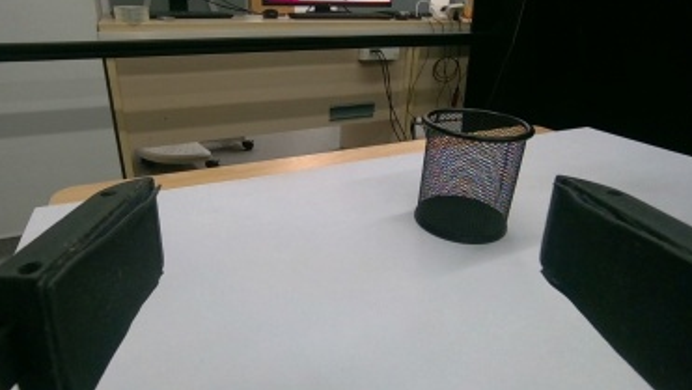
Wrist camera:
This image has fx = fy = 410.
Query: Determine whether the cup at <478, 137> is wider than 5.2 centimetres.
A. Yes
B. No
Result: A. Yes
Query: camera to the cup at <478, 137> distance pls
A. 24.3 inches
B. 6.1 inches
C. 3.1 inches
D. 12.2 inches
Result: D. 12.2 inches
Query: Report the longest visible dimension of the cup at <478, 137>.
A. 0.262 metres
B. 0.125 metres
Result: B. 0.125 metres
